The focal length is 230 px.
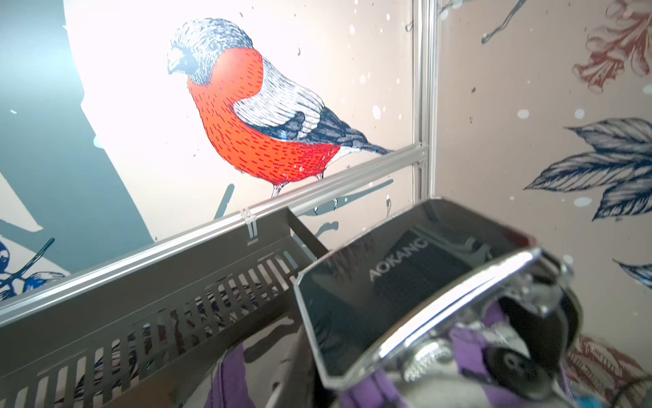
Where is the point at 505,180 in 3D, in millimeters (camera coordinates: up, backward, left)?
(37, -458, -362)

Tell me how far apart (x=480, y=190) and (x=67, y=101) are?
679mm

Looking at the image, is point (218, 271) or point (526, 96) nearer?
point (218, 271)

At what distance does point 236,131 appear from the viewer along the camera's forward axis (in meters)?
0.348

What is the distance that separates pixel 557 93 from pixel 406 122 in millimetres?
259

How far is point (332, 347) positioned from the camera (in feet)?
0.218

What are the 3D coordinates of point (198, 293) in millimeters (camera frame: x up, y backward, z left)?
(-114, -298, 163)

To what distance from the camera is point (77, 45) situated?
0.241m

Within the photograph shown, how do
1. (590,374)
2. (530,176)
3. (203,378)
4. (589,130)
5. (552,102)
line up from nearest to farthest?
(203,378) < (589,130) < (552,102) < (530,176) < (590,374)

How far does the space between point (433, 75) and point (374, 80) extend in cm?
14.8

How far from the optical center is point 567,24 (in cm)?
32.6

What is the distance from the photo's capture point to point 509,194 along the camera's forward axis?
1.509 ft

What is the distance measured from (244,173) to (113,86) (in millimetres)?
175

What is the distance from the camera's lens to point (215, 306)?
292 mm

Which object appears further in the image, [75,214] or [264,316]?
[75,214]

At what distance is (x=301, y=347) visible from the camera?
77mm

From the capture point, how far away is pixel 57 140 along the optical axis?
0.246 metres
